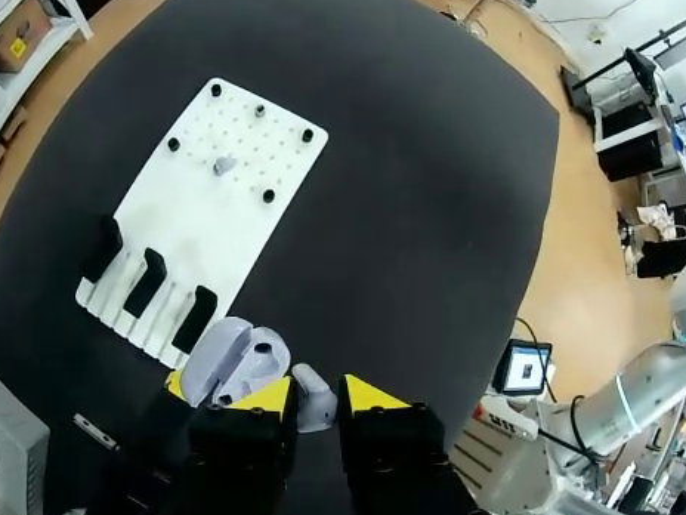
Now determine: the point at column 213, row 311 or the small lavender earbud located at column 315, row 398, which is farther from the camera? point at column 213, row 311
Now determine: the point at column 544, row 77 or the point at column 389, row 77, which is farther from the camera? point at column 544, row 77
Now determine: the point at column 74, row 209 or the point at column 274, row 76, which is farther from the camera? point at column 274, row 76
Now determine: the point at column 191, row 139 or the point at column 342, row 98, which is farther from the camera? point at column 342, row 98
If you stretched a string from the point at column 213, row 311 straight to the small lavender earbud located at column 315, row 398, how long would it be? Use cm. 18.5
